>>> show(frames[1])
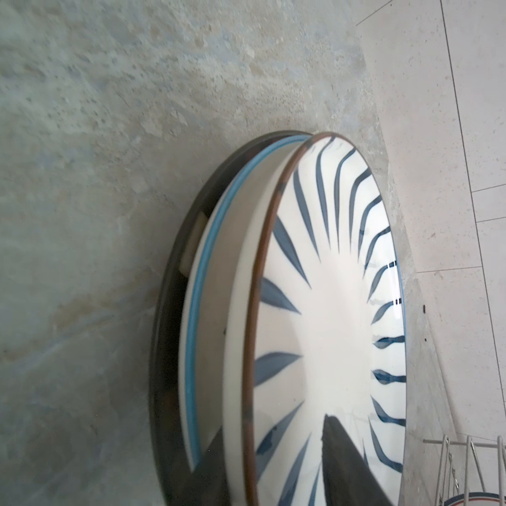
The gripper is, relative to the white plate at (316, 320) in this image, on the left.
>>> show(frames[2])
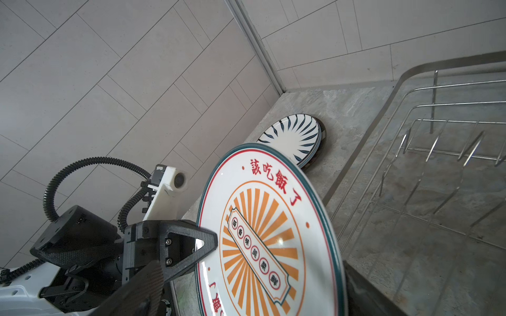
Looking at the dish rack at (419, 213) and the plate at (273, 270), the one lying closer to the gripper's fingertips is the plate.
